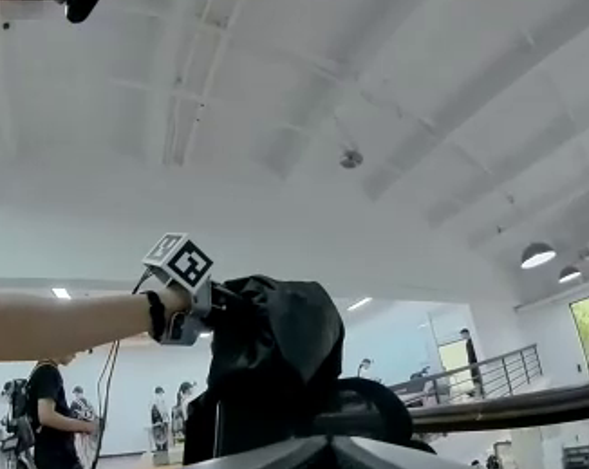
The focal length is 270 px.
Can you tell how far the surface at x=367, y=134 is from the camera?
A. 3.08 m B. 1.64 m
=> A. 3.08 m
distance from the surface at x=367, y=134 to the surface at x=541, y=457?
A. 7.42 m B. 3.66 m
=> A. 7.42 m
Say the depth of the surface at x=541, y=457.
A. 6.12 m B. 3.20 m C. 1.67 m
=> B. 3.20 m
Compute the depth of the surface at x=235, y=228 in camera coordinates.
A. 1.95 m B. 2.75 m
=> B. 2.75 m
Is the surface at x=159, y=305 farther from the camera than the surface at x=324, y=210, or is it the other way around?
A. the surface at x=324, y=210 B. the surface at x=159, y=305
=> A. the surface at x=324, y=210
